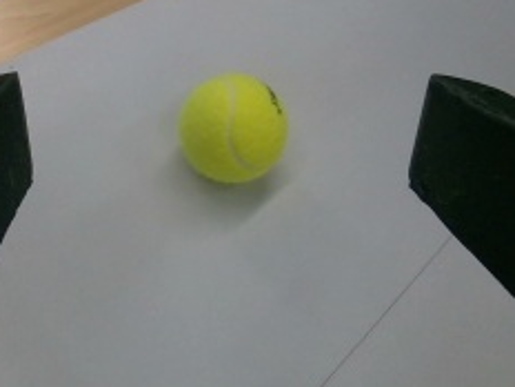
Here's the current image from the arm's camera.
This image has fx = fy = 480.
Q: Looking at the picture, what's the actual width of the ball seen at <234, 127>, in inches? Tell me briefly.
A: The ball seen at <234, 127> is roughly 2.4 inches across.
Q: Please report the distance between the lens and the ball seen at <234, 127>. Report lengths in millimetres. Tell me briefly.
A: The estimated depth of the ball seen at <234, 127> from the camera is 267 millimetres.
